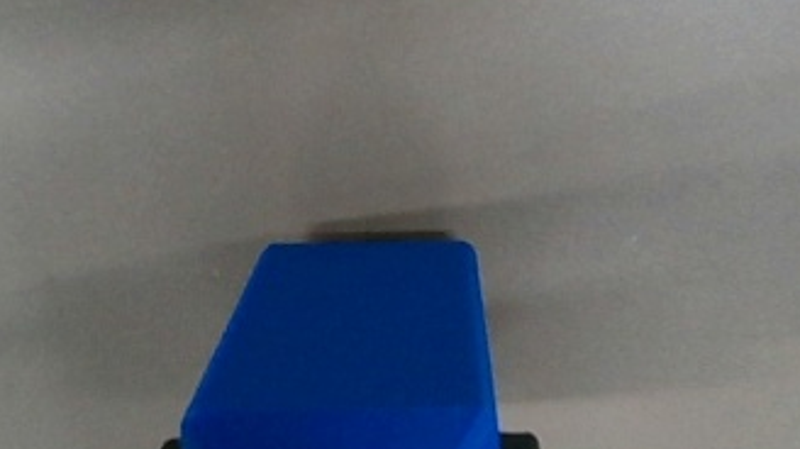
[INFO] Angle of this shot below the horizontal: 70°
